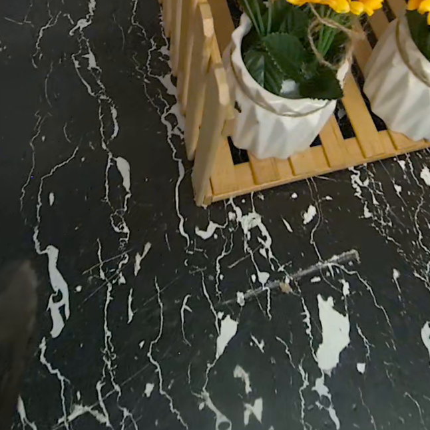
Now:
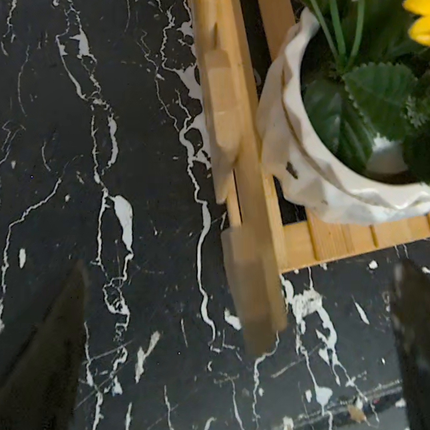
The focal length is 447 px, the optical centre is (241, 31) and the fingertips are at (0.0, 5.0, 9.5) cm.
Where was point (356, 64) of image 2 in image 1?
[269, 33]
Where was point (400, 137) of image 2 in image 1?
[298, 81]
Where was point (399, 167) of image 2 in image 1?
[297, 96]
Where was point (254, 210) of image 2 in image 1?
[209, 115]
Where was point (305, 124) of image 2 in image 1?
[243, 69]
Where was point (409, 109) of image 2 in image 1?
[303, 69]
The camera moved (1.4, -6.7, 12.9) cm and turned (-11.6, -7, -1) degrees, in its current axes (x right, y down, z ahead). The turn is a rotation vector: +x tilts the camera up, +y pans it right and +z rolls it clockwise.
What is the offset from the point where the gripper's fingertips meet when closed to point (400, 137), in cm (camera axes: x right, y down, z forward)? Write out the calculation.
Same point in image 1: (298, 81)
Lens distortion: small
With the camera's turn undone = (298, 81) rotated by (11.6, 7, 1) degrees = (355, -8)
Disparity in y = -8 - 137 = -145 px
Pixels from centre = -8 - 31 = -39 px
Depth = (focal length * move down - pixels from centre * move ahead) / disparity = (447 * (-6.7) - (-39) * 12.9) / (-145) = (-2994.9 - (-503.1)) / (-145) = -2491.8 / (-145) = 17.2 cm
Right of the camera: about 6.1 cm
Down from the camera: about 3.8 cm
Offset = (right, down, depth) - fingertips = (6.1, 3.8, 17.2) - (0.0, 5.0, 9.5) = (6.1, -1.2, 7.7) cm
Between the fingers? no
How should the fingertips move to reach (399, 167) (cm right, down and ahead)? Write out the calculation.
Same point in image 1: (297, 96)
Lens distortion: small
With the camera's turn undone = (297, 96) rotated by (11.6, 7, 1) degrees = (353, 7)
Disparity in y = 7 - 167 = -160 px
Pixels from centre = 7 - 31 = -24 px
Depth = (focal length * move down - pixels from centre * move ahead) / disparity = (447 * (-6.7) - (-24) * 12.9) / (-160) = (-2994.9 - (-309.6)) / (-160) = -2685.3 / (-160) = 16.8 cm
Right of the camera: about 6.0 cm
Down from the camera: about 4.8 cm
Offset = (right, down, depth) - fingertips = (6.0, 4.8, 16.8) - (0.0, 5.0, 9.5) = (6.0, -0.2, 7.3) cm
Between the fingers? no
